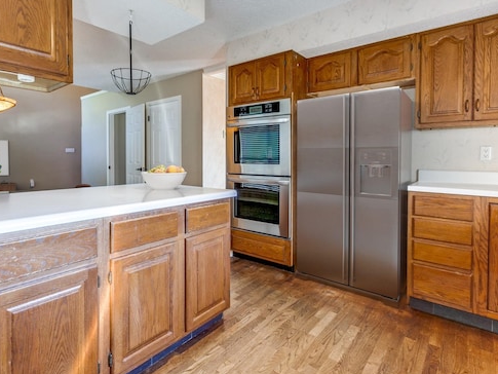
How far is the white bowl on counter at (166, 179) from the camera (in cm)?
198.6
